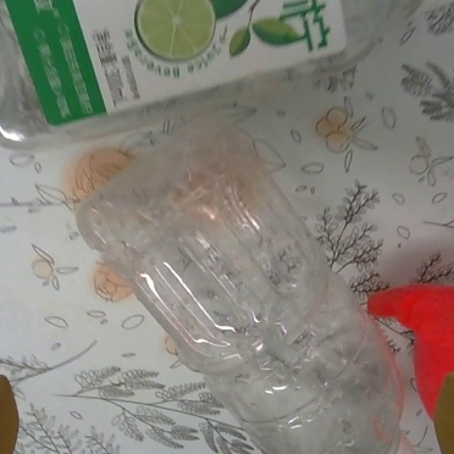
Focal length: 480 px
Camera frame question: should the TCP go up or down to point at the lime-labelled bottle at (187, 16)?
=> up
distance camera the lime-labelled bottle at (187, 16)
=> 5.4 inches
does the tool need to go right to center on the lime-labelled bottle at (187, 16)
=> no
